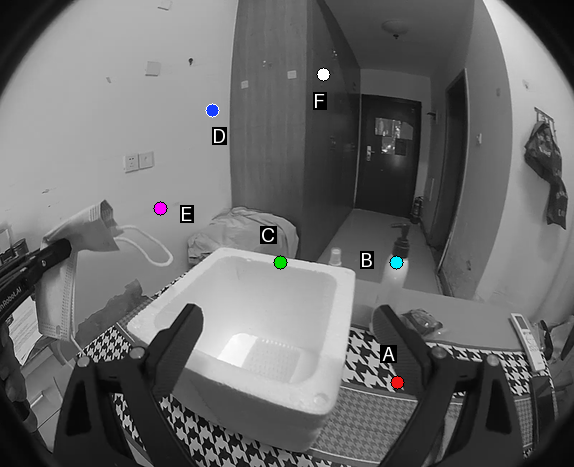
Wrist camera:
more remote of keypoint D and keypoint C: keypoint D
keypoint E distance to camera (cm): 108
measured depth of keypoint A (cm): 25
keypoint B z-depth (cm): 30
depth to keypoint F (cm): 131
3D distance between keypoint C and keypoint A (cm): 25
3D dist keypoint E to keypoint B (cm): 120
